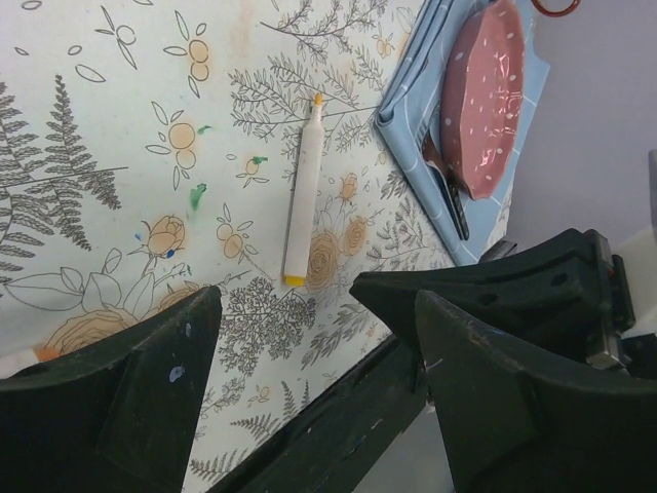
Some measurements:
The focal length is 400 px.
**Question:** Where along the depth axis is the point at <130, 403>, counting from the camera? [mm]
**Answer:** Looks like 81 mm.

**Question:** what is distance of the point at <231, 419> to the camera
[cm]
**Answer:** Depth: 23.4 cm.

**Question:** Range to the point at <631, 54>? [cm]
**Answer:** Looks like 53.9 cm.

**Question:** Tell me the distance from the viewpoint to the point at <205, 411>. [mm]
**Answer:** Around 217 mm.

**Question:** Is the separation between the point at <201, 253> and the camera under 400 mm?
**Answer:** yes

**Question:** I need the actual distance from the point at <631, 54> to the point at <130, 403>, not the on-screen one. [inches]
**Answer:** My estimate is 28.1 in.

